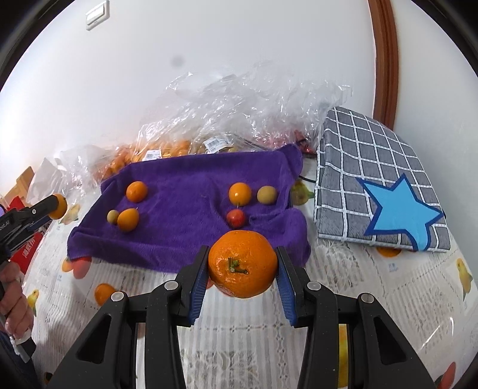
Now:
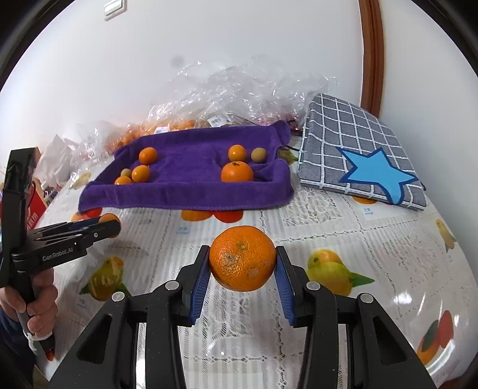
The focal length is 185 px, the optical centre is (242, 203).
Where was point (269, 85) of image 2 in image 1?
[276, 98]
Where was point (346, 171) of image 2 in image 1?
[370, 215]
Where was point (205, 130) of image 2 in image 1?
[201, 158]
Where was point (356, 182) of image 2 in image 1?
[382, 233]
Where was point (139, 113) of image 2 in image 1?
[130, 130]
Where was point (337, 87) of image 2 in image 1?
[351, 97]
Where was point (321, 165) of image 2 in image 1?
[343, 209]
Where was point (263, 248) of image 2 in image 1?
moved
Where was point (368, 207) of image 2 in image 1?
[393, 261]
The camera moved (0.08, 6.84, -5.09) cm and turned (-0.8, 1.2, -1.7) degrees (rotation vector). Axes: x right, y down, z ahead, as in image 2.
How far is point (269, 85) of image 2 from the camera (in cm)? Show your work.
Match in image 1: (276, 98)
Lens distortion: too large to triangulate
Estimated depth ~ 34.5 cm
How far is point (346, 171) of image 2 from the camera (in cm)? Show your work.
Match in image 1: (370, 215)
Lens distortion: too large to triangulate
Estimated depth ~ 25.1 cm
